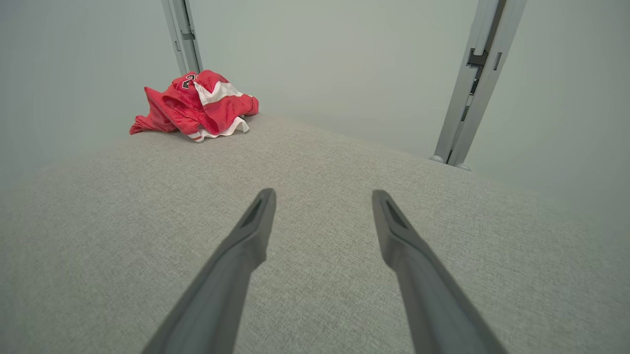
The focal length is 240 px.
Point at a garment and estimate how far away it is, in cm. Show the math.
Pixel: (194, 104)
Opposite edges: (147, 99), (257, 113)
Apparent size = sqrt((257 - 147)^2 + (113 - 99)^2) = 111 px
Real size ≈ 21.0 cm
Distance from the camera = focal length * real size / apparent size = 240 * 21.0 / 111 = 45.4 cm
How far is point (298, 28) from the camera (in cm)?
70.9
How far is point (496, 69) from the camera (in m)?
0.500
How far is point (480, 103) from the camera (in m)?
0.546
